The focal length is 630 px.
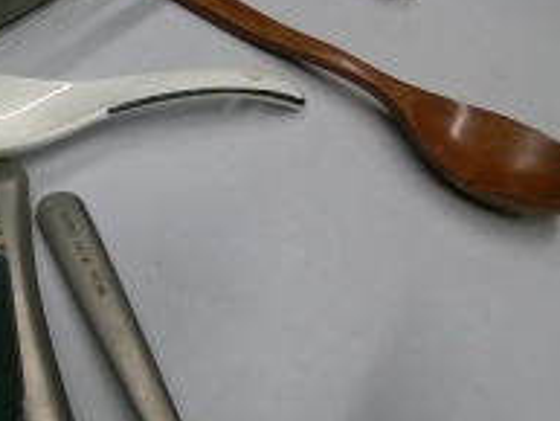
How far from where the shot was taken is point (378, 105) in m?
0.230

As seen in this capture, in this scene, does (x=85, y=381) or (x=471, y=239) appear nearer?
(x=85, y=381)

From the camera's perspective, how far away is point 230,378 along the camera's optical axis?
0.150 metres

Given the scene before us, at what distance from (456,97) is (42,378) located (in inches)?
7.04

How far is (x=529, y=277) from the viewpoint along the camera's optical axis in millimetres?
189

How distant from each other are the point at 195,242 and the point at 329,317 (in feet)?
0.139

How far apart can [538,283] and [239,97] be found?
113 millimetres

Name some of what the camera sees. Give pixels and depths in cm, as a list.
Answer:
- white ceramic spoon (47, 108): 18.6 cm

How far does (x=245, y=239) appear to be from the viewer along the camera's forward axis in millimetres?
179

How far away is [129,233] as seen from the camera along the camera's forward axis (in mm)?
173

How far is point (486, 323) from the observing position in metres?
0.175

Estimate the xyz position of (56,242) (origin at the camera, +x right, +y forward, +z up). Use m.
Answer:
(-0.059, 0.163, -0.008)

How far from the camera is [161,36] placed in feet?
0.767

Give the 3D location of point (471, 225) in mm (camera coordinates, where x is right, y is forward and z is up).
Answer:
(60, 199, -5)

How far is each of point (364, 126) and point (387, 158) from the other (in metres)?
0.016

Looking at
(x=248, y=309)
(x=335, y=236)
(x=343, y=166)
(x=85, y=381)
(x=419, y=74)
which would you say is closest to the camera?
(x=85, y=381)

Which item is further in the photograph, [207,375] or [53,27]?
[53,27]

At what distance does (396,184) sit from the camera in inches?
8.07
